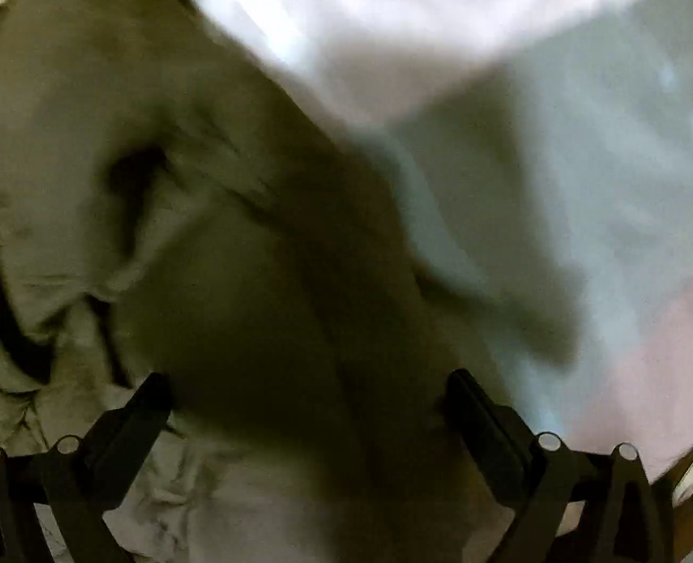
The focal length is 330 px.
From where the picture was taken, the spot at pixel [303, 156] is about 10.7 centimeters away.
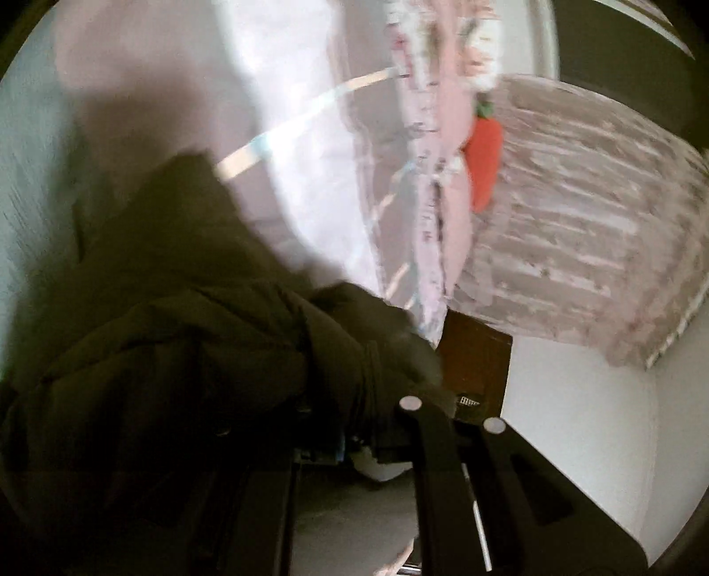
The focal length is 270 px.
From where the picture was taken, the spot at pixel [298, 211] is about 22.6 centimeters away.
